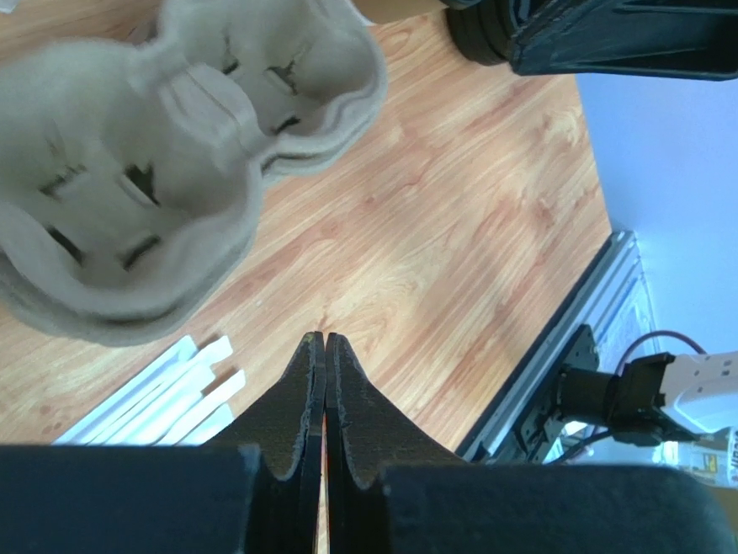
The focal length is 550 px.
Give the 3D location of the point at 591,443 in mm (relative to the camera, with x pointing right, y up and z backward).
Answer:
(283, -213, -719)

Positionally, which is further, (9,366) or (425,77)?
(425,77)

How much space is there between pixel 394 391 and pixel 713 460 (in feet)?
2.290

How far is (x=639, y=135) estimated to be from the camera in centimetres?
74.6

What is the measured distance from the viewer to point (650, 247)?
85.2 cm

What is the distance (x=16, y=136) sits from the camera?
0.211 meters

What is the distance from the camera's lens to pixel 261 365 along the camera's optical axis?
374mm

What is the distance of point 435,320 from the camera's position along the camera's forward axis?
51.3 centimetres

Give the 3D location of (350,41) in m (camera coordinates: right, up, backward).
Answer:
(-0.010, 0.125, -0.290)

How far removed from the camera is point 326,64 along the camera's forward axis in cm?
29.7

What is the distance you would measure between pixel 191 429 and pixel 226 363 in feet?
0.155

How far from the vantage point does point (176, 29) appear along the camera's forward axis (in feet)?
0.841

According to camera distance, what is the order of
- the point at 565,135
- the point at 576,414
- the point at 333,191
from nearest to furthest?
the point at 333,191 → the point at 576,414 → the point at 565,135

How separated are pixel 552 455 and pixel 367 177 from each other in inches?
16.83

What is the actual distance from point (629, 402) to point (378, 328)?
0.301m

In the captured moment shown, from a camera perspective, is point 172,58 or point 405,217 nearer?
point 172,58

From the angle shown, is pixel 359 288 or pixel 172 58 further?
pixel 359 288

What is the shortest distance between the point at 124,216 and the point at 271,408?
0.190 metres

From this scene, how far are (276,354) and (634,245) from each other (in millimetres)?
667

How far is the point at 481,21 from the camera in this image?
0.485m

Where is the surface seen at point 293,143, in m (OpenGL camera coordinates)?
(-0.035, 0.061, -0.248)

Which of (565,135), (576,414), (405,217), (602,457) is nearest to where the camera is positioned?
(405,217)

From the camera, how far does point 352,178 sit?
434 millimetres
